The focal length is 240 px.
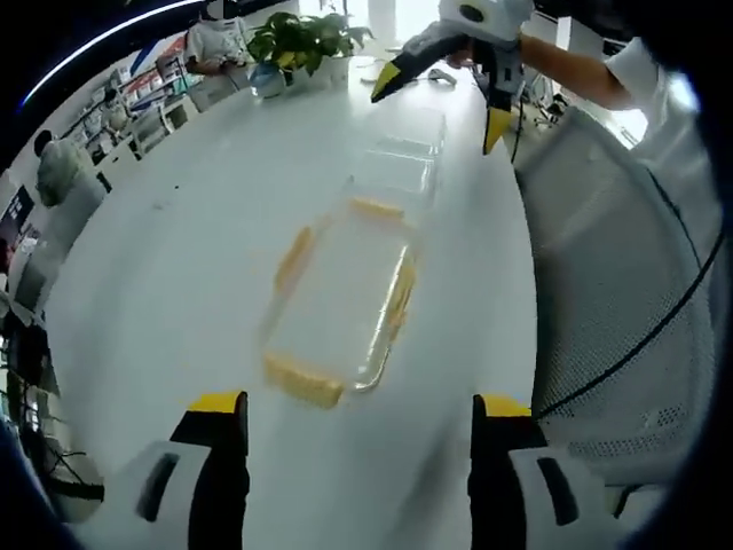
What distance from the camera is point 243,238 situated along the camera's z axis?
261 mm

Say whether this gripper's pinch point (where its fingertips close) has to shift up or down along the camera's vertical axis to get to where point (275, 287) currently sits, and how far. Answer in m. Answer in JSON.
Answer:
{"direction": "up", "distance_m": 0.047}

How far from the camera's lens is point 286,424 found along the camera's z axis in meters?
0.162

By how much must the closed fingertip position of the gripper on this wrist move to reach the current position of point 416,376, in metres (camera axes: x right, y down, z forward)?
(0.044, 0.023, 0.054)

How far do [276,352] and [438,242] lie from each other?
0.621ft

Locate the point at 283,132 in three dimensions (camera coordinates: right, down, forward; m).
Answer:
(-0.165, -0.310, 0.409)

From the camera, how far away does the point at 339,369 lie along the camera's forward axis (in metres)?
0.184

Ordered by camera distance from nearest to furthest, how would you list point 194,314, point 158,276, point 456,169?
point 194,314, point 158,276, point 456,169

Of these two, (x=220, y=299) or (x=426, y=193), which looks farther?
(x=426, y=193)

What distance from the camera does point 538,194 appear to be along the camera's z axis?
0.279 meters

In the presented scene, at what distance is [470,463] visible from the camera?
138mm

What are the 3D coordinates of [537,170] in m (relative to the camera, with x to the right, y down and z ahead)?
(0.278, -0.181, 0.282)

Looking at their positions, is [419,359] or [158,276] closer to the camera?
[419,359]

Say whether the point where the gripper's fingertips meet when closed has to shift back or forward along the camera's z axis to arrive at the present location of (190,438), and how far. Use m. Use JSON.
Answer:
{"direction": "back", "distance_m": 0.070}

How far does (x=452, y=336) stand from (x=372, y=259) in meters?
0.104

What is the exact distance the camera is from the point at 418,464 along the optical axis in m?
0.143

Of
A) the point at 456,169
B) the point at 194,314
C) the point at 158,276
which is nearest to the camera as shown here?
the point at 194,314

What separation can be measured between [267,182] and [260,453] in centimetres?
33.5

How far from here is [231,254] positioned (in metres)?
0.250

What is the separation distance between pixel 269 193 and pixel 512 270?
0.317 meters

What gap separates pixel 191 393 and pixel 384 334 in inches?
7.70

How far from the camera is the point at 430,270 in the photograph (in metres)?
0.225

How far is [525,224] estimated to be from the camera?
0.253 meters

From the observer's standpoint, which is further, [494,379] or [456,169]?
[456,169]

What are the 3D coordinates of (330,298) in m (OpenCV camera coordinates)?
(-0.030, 0.014, 0.216)

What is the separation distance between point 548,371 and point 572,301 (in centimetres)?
7.4

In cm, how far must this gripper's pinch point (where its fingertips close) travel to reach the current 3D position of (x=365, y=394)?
6.1
